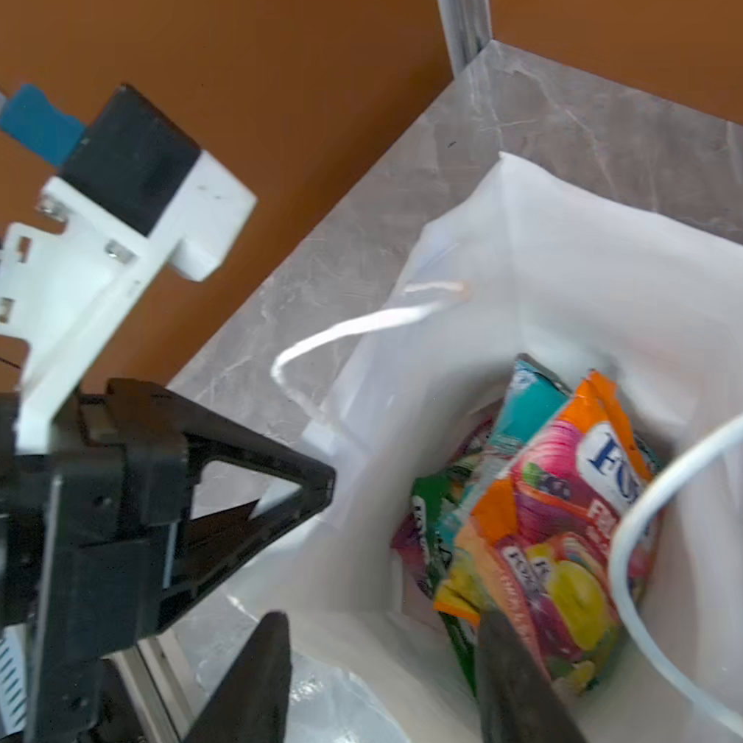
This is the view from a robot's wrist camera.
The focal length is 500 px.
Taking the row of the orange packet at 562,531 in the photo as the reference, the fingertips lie below it.
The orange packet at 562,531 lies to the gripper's right.
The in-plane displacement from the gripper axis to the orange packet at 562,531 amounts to 10.2 cm right and 12.5 cm down.
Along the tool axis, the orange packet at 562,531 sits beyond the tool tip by 15.3 cm.
